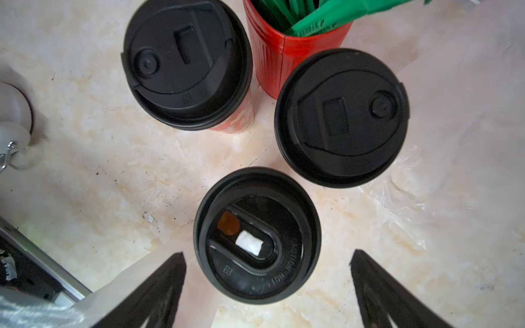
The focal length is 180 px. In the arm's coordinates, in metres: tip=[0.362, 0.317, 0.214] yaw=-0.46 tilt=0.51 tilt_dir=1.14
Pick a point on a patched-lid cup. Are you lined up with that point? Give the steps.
Patched-lid cup: at (256, 235)
Spot straight below the gripper: (265, 247)
Gap right in the image ≈ -0.006 m
Gap up in the image ≈ 0.007 m
Image right, in the arm's axes = (cos(yaw), sin(yaw)) = (cos(-0.46), sin(-0.46)) = (0.896, -0.444)
Image up, in the arm's axes = (-sin(yaw), cos(yaw)) = (0.444, 0.896)
Move = gap right × image right + gap up × image up = -0.006 × (0.896, -0.444) + 0.007 × (0.444, 0.896) = (-0.002, 0.009) m
Target = tip + move = (0.362, 0.317) + (-0.002, 0.009) = (0.360, 0.326) m
Length of the move = √((-0.002)² + 0.009²) = 0.009 m
Lined up (within 0.02 m)? 0.009 < 0.02, so yes
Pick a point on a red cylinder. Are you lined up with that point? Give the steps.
Red cylinder: at (272, 56)
Spot straight below the gripper: (265, 247)
Gap right in the image ≈ 0.004 m
Gap up in the image ≈ 0.147 m
Image right, in the arm's axes = (cos(yaw), sin(yaw)) = (cos(-0.46), sin(-0.46)) = (0.896, -0.444)
Image up, in the arm's axes = (-sin(yaw), cos(yaw)) = (0.444, 0.896)
Move = gap right × image right + gap up × image up = 0.004 × (0.896, -0.444) + 0.147 × (0.444, 0.896) = (0.069, 0.130) m
Target = tip + move = (0.362, 0.317) + (0.069, 0.130) = (0.431, 0.447) m
Length of the move = √(0.069² + 0.130²) = 0.147 m
Lined up (within 0.02 m)? 0.147 ≥ 0.02, so no
